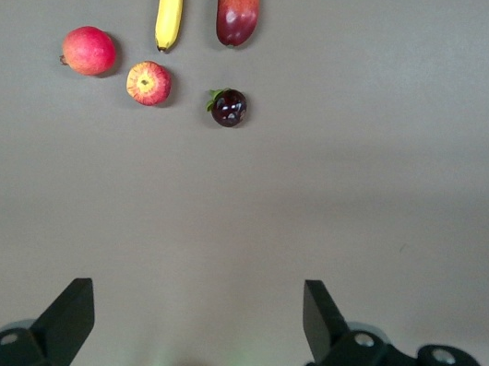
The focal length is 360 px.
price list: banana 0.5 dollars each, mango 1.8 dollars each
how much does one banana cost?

0.5 dollars

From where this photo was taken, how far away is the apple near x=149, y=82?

55.4cm.

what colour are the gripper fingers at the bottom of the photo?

black

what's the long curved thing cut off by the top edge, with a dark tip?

a banana

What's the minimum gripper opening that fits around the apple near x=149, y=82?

6.8cm.

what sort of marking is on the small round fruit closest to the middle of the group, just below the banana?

it has a pale yellow patch with streaks fading into the red skin.

